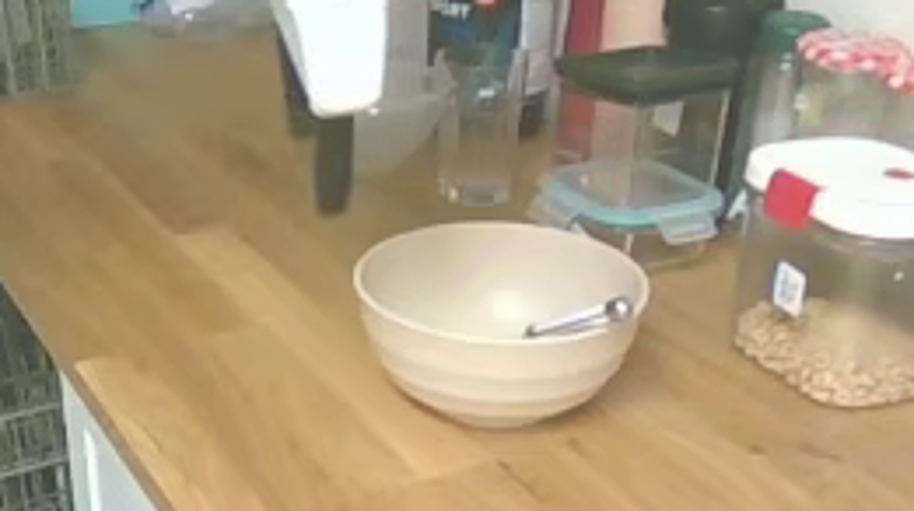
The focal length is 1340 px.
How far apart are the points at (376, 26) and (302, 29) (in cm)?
3.8
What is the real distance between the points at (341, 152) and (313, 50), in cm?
10.2
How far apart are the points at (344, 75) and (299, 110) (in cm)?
17.3
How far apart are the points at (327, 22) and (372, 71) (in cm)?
3.7
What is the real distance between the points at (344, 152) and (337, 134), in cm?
1.5
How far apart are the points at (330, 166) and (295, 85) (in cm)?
9.3
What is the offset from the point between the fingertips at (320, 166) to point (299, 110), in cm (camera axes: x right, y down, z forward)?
-1.4, -3.9, 1.6
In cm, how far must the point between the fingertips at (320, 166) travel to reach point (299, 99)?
4.8
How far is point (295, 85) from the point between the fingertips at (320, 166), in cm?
5.4
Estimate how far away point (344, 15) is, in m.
0.680
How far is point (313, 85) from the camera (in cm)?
69.9
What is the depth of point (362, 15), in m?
0.682
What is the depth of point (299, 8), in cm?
67.6
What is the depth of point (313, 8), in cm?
67.6
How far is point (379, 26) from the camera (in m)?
0.686
